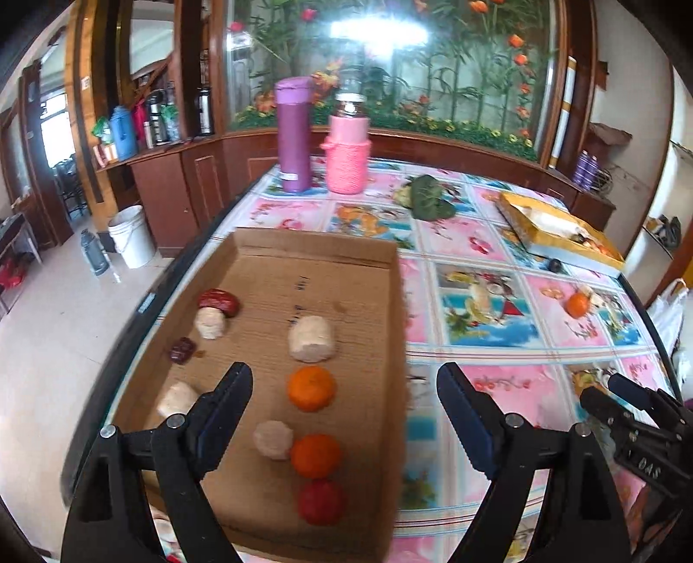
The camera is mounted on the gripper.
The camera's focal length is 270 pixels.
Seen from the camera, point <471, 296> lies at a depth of 0.290 meters.
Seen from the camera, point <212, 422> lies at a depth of 0.070 meters.
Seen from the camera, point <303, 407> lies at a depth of 0.176 meters.
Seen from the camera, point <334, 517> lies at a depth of 0.114 meters.
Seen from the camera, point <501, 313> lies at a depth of 0.271 meters.
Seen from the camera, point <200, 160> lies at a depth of 1.144 meters.
